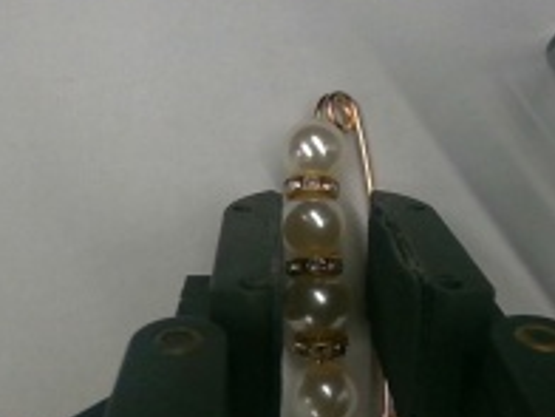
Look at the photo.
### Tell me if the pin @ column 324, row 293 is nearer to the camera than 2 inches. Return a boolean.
false

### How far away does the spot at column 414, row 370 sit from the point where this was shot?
It's about 72 millimetres away.

